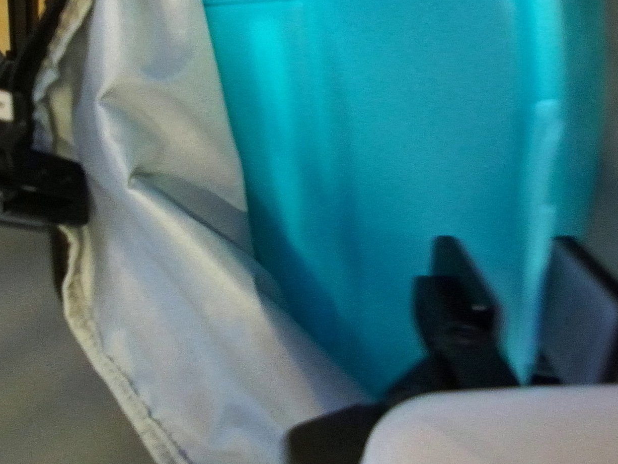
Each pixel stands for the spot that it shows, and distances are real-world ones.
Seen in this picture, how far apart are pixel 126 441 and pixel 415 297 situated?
2.153 feet

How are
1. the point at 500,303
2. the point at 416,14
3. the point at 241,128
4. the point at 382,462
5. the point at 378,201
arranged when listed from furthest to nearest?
1. the point at 241,128
2. the point at 378,201
3. the point at 500,303
4. the point at 416,14
5. the point at 382,462

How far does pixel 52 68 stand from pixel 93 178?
0.05 meters

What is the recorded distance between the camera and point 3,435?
25.47 inches

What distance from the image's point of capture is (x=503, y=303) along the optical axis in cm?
17.9

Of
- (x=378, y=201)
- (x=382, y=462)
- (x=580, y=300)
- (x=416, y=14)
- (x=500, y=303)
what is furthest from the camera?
(x=378, y=201)

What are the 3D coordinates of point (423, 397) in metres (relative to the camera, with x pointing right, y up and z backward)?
(0.018, -0.026, -0.082)

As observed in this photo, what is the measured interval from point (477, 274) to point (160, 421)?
184 mm

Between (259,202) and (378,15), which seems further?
(259,202)

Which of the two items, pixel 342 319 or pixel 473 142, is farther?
pixel 342 319

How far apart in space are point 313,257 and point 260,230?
31 mm

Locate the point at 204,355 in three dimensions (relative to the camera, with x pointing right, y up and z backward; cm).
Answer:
(-4.5, -5.3, -22.4)

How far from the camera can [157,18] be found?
197 millimetres

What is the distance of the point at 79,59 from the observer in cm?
21.7

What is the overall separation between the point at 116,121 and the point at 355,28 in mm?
88

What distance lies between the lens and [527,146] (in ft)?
0.51

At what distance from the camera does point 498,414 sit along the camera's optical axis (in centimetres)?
7.8

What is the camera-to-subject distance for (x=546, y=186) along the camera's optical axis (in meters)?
0.15

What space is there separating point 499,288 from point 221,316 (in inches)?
3.92

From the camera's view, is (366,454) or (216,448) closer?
(366,454)

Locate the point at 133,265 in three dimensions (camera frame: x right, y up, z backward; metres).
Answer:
(-0.080, -0.015, -0.239)

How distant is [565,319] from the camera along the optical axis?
0.14 metres

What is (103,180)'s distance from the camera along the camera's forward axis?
0.679ft
